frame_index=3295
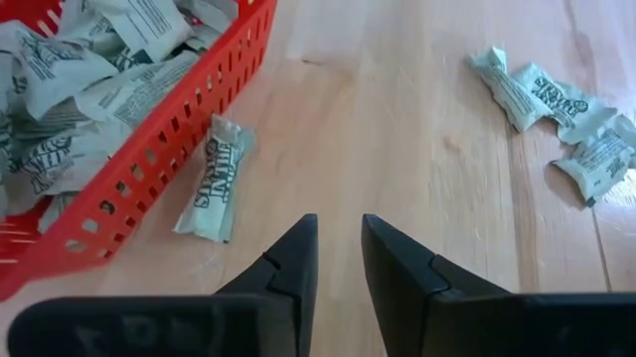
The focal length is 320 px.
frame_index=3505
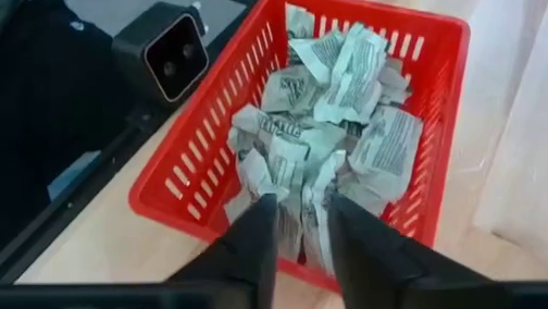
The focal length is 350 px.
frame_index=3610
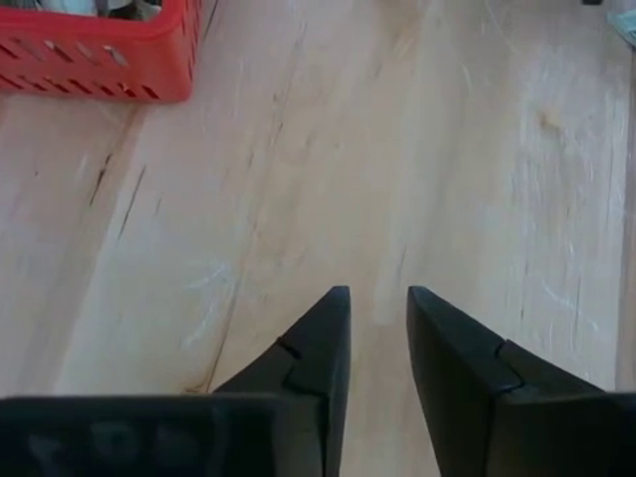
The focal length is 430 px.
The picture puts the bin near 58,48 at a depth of 12.6cm.
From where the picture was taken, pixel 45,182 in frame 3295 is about 11.8cm away.
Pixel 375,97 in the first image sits 18.0cm from the camera.
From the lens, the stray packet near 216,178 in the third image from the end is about 13.5cm away.
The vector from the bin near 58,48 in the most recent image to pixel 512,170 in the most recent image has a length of 15.0cm.
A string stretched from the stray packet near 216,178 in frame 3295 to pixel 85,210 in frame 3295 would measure 5.4cm.
